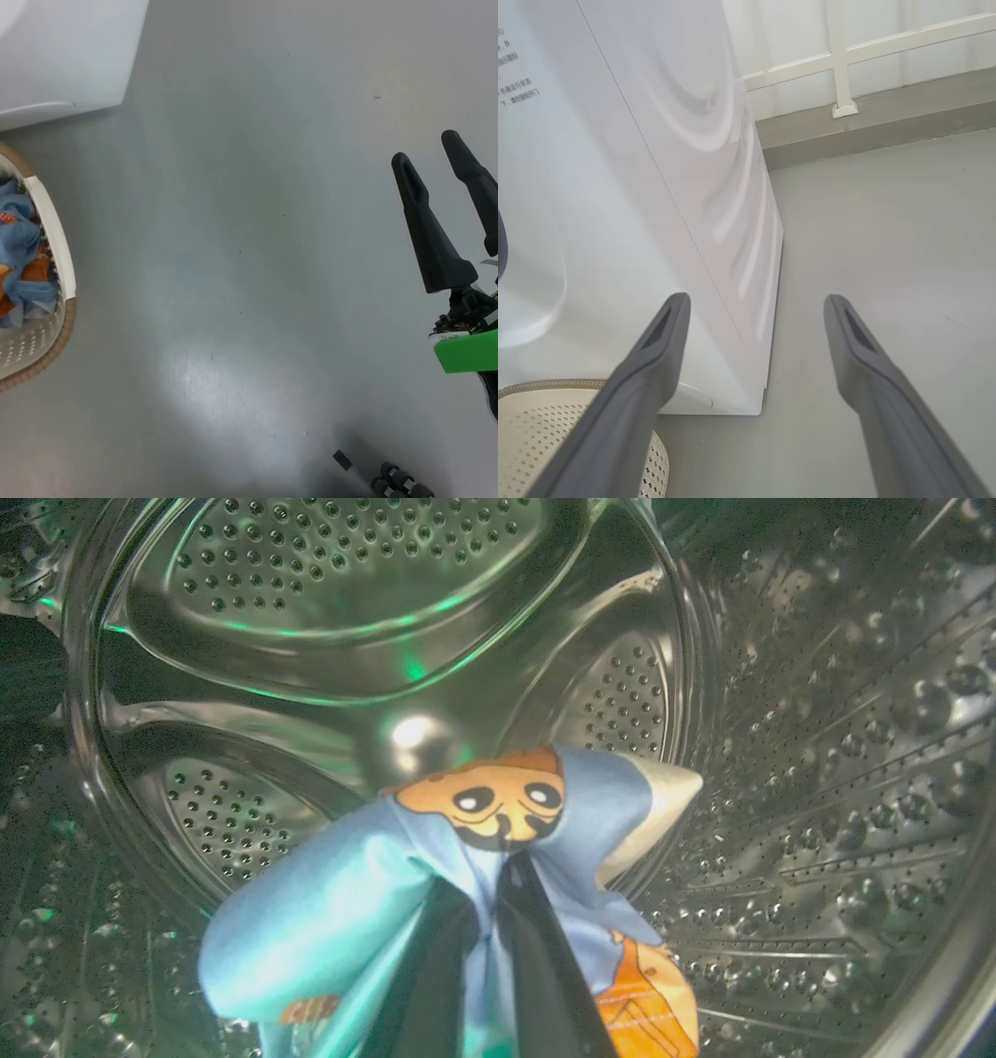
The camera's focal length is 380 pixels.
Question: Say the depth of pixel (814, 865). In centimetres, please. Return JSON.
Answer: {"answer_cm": 24.2}

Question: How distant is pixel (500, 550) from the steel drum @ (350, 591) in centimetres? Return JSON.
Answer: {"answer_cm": 11.8}

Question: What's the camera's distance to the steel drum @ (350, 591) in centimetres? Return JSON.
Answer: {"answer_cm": 28.2}

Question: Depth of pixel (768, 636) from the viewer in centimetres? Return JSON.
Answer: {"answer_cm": 26.9}

